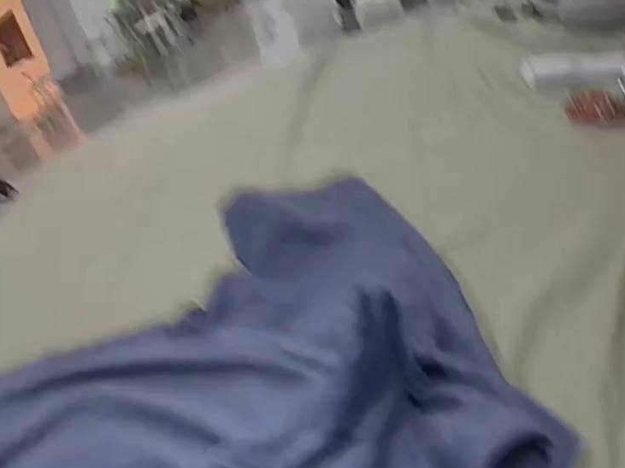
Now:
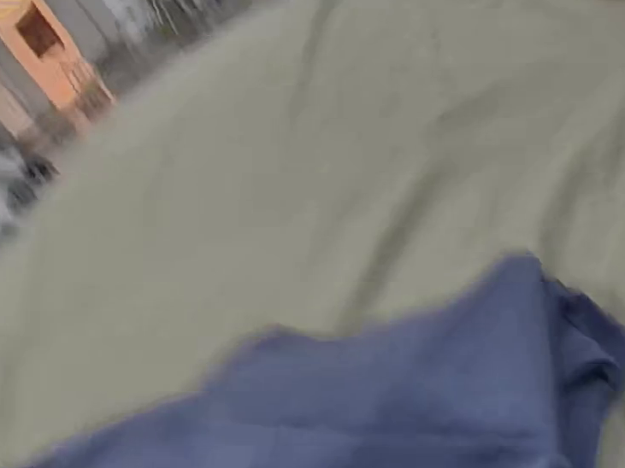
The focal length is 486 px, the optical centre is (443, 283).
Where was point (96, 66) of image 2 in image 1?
[61, 86]
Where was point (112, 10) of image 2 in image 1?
[86, 33]
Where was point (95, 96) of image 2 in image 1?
[55, 117]
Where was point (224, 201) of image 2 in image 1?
[198, 272]
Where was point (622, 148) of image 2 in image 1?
[584, 278]
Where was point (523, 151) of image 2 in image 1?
[495, 271]
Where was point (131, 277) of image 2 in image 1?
[96, 331]
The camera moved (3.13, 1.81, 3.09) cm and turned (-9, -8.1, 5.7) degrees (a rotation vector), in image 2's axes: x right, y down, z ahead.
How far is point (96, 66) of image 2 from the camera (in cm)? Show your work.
Same point in image 1: (61, 86)
Lens distortion: too large to triangulate
Depth by eye ≈ 549.0 cm
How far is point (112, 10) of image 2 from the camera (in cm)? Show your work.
Same point in image 1: (86, 33)
Lens distortion: too large to triangulate
Depth by eye ≈ 509.9 cm
